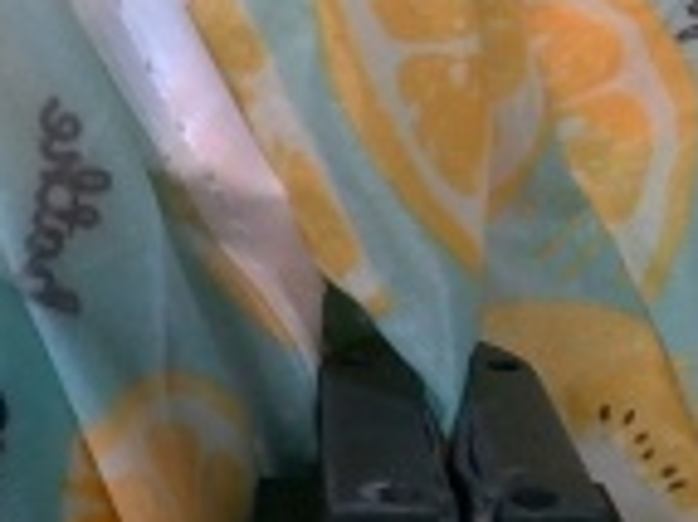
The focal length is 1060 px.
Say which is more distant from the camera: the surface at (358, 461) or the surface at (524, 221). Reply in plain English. That's the surface at (524, 221).
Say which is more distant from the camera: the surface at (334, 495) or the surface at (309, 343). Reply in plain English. That's the surface at (309, 343).
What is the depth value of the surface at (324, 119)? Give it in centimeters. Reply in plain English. The depth is 9.5 cm.
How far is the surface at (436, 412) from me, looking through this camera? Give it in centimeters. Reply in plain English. About 9.0 cm from the camera.
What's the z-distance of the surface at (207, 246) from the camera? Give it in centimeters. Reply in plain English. 9.6 cm from the camera.
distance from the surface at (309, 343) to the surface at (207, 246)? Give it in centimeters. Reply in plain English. Best guess: 1.3 cm.
